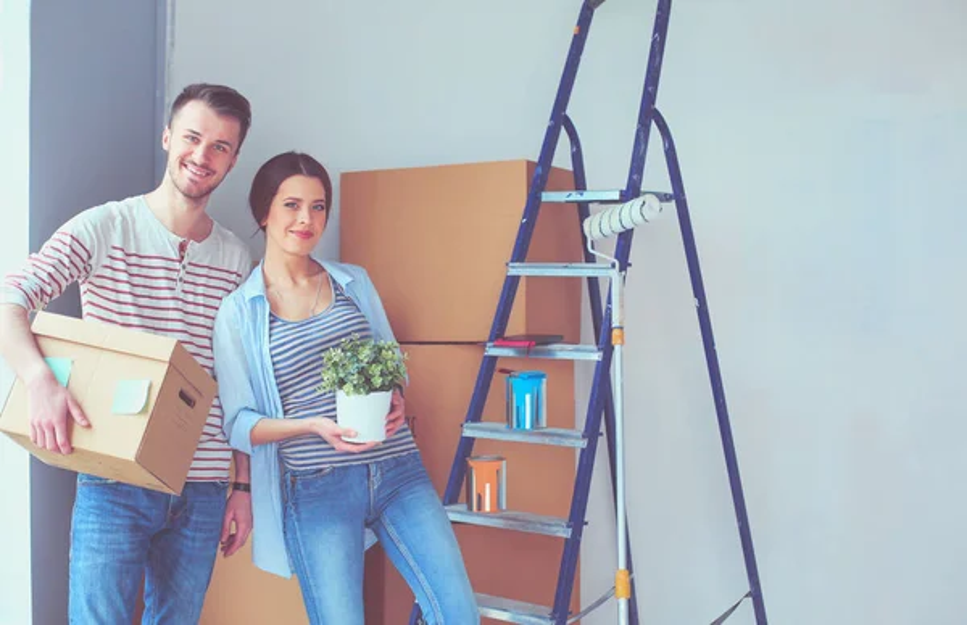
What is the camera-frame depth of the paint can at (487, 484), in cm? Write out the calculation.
Edges: (487, 455), (487, 512)
Real size across the view ≈ 13.1 cm
Size in pixels = 512 - 455 = 57 px
Focal length ≈ 920 px
Depth = focal length × real size / size in pixels = 920 × 13.1 / 57 = 211.4 cm
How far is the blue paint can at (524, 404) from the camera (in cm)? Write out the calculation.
Edges: (526, 370), (526, 430)
Real size across the view ≈ 13.9 cm
Size in pixels = 430 - 370 = 60 px
Depth = focal length × real size / size in pixels = 920 × 13.9 / 60 = 213.1 cm
